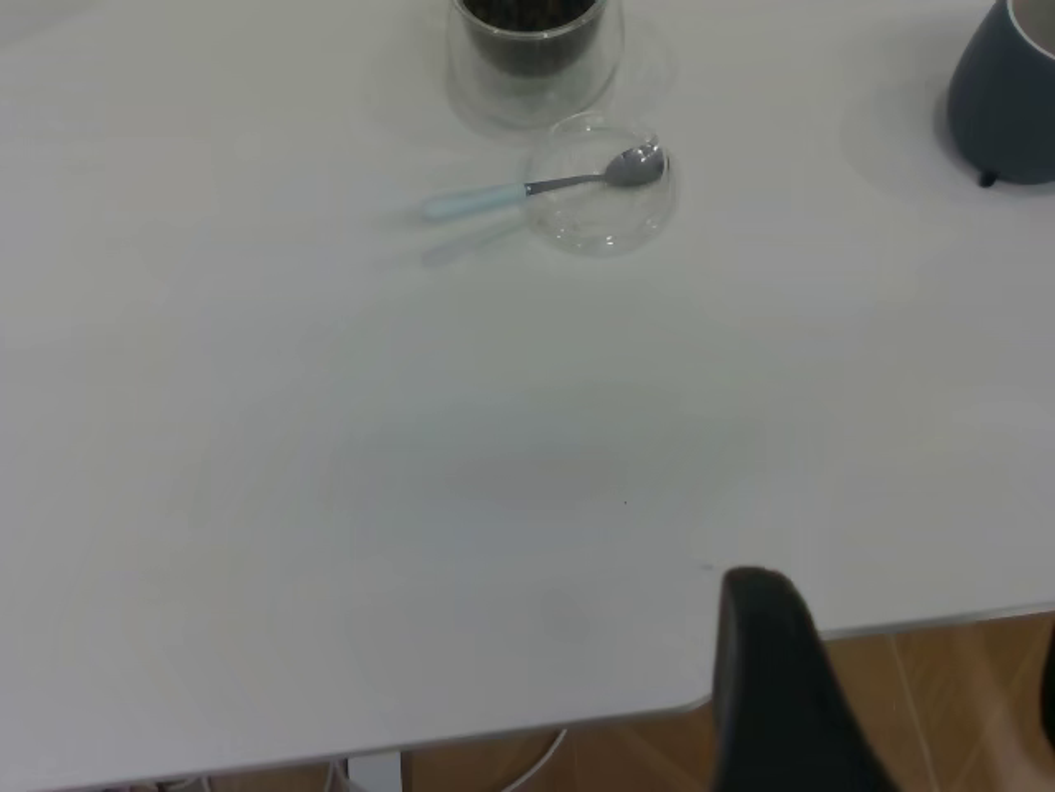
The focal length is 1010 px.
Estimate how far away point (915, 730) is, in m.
1.187
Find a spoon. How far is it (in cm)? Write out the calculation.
Position in the image: (638, 165)
Edge pixels: (432, 219), (665, 159)
Size in pixels = sqrt((665 - 432)^2 + (219 - 159)^2) = 241 px
Physical size: about 13.7 cm
Depth = focal length * physical size / size in pixels = 1010 * 13.7 / 241 = 57.4 cm
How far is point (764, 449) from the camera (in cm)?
50.2
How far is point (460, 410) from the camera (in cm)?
51.7
